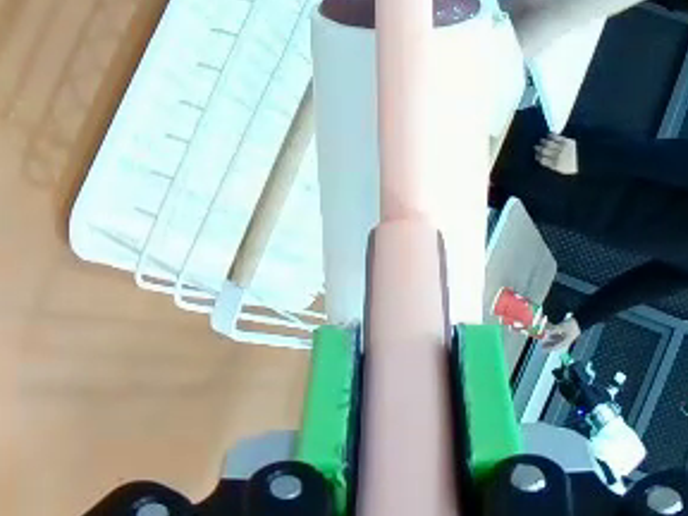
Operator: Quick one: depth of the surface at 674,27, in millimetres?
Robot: Estimated at 4545 millimetres.
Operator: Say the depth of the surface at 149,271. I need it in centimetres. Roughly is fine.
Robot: Looks like 62 centimetres.
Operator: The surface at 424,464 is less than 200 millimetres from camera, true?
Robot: Yes
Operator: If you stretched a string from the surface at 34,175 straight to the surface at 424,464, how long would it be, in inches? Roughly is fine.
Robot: Around 17 inches, point to point.
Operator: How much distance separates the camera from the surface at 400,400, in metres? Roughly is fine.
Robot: Maybe 0.13 metres.
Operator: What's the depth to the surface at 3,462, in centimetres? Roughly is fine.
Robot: Roughly 57 centimetres from the viewpoint.
